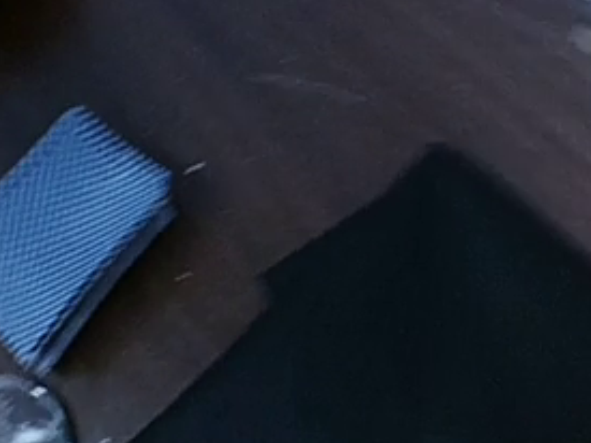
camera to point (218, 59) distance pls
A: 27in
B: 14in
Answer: B
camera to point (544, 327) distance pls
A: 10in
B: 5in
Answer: A
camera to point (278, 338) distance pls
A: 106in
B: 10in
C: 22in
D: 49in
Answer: B
